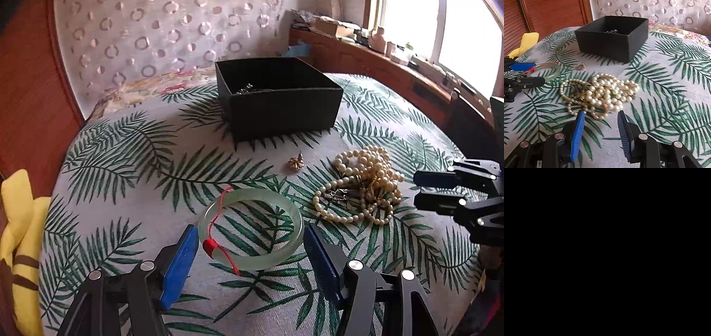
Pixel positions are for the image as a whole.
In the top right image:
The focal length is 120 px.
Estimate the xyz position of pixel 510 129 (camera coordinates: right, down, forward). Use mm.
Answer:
(-161, 76, 136)

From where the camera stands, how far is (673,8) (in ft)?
4.573

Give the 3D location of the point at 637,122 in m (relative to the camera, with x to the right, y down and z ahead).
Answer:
(0.036, 0.046, 0.135)

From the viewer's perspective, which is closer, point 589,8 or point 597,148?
point 597,148

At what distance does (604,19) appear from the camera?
11.74 inches

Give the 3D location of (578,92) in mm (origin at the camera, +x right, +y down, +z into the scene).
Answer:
(-46, 13, 181)

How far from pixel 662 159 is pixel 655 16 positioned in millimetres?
2142

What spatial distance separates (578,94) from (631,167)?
125 millimetres

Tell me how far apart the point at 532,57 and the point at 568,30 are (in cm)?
20.2

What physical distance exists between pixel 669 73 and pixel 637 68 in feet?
0.194

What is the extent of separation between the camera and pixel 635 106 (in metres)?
0.152

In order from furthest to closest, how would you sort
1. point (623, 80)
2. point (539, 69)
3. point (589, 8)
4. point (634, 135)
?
1. point (589, 8)
2. point (539, 69)
3. point (623, 80)
4. point (634, 135)

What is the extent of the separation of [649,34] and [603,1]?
209.0 centimetres

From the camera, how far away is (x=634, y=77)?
189 mm

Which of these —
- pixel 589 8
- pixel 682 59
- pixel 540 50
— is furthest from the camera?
pixel 589 8

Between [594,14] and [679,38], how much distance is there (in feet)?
7.517

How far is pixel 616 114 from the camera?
146 mm

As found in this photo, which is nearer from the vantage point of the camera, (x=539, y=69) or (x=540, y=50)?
(x=539, y=69)

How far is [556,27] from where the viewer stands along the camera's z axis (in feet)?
3.145

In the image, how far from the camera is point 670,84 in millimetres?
169

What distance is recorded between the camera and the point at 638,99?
0.159 m

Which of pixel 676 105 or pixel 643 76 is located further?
pixel 643 76

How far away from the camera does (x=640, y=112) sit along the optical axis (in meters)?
0.143
